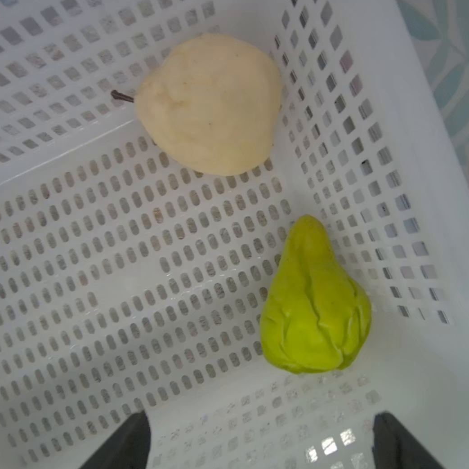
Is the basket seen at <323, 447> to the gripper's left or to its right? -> right
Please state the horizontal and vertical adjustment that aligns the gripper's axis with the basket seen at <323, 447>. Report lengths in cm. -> right 3.0; down 6.6
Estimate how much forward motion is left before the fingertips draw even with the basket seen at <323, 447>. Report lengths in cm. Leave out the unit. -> 3.8
